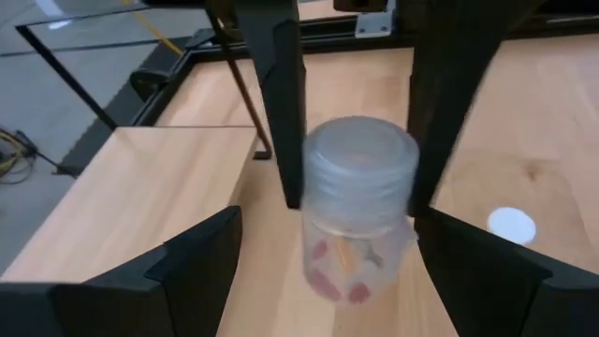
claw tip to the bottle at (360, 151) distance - 3.8cm
